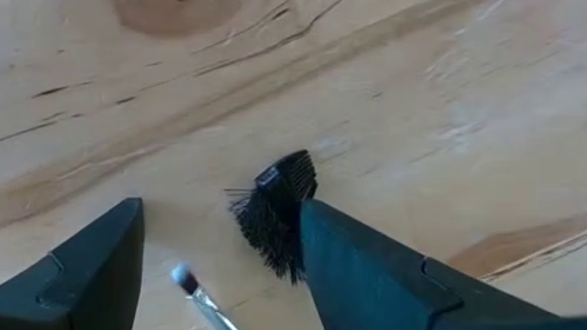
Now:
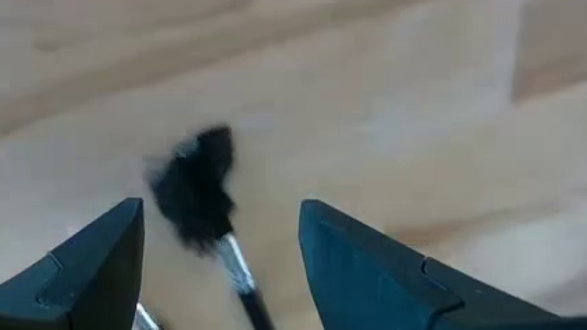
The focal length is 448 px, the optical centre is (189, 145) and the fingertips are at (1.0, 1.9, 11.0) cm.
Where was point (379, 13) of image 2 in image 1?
[446, 17]
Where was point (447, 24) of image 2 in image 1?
[524, 16]
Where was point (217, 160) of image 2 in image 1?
[297, 185]
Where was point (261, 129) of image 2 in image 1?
[341, 149]
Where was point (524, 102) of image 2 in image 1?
out of view
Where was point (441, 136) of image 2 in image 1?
[535, 133]
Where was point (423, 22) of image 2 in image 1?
[496, 19]
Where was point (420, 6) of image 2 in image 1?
[490, 3]
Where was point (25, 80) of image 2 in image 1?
[109, 133]
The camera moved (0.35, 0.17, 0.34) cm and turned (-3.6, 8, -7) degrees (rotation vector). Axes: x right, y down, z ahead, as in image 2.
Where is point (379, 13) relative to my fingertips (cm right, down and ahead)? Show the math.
In image 1: (446, 17)
Lens distortion: small, but the point shifts too little to triangulate reliably
Depth by eye ≈ 10.4 cm
Right of the camera = (x - centre x) · depth / focal length = (379 - 189) · 10.4 / 448 = 4.4 cm
Down from the camera = (y - centre y) · depth / focal length = (13 - 145) · 10.4 / 448 = -3.1 cm
Offset = (right, down, depth) - fingertips = (4.4, -3.1, 10.4) - (1.0, 1.9, 11.0) = (3.4, -5.0, -0.6) cm
Between the fingers? no
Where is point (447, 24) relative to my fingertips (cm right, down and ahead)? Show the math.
In image 1: (524, 16)
Lens distortion: small
Without the rotation = (524, 16) rotated by (3.6, -8, 7) degrees = (453, 33)
Disparity in y = 33 - 24 = 9 px, too small to triangulate
Depth by eye ≈ 11.0 cm
Right of the camera = (x - centre x) · depth / focal length = (447 - 189) · 11.0 / 448 = 6.3 cm
Down from the camera = (y - centre y) · depth / focal length = (24 - 145) · 11.0 / 448 = -3.0 cm
Offset = (right, down, depth) - fingertips = (6.3, -3.0, 11.0) - (1.0, 1.9, 11.0) = (5.3, -4.9, 0.0) cm
Between the fingers? no
